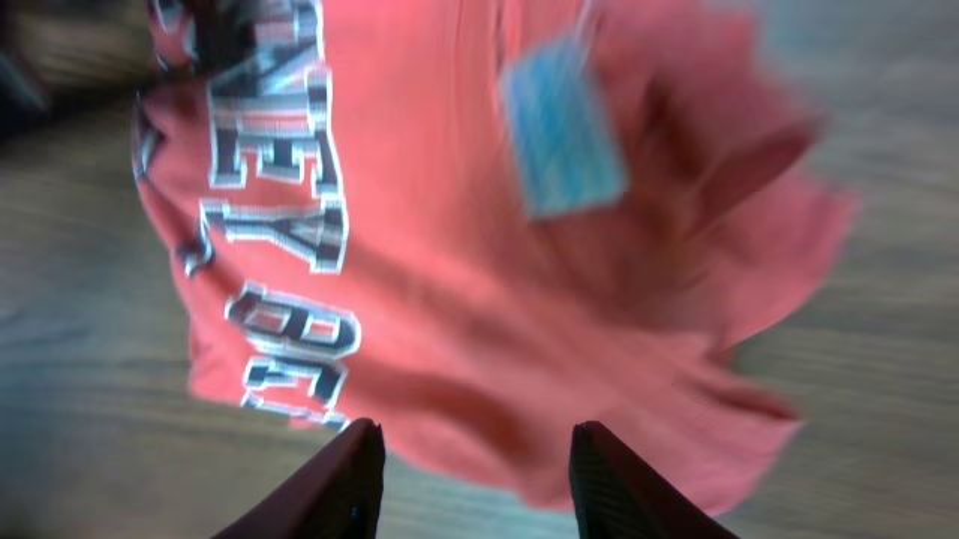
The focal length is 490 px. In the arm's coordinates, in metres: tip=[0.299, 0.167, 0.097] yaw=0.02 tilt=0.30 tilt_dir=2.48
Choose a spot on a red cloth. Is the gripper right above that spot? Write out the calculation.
Red cloth: pixel (544, 289)
Going straight down, the gripper lands at: (533, 305)
Error right in the image ~ 0.003 m
Error up in the image ~ 0.006 m
Image right, in the arm's axes = (cos(yaw), sin(yaw)) = (cos(0.02), sin(0.02)) = (1.000, 0.020)
Image up, in the arm's axes = (-sin(yaw), cos(yaw)) = (-0.020, 1.000)
Move = error right * image right + error up * image up = 0.003 * (1.000, 0.020) + 0.006 * (-0.020, 1.000) = (0.003, 0.006) m
Goal = tip + move = (0.299, 0.167) + (0.003, 0.006) = (0.302, 0.173) m
Length of the move = sqrt(0.003**2 + 0.006**2) = 0.007 m
Lined up (within 0.02 m)? 0.007 < 0.02, so yes
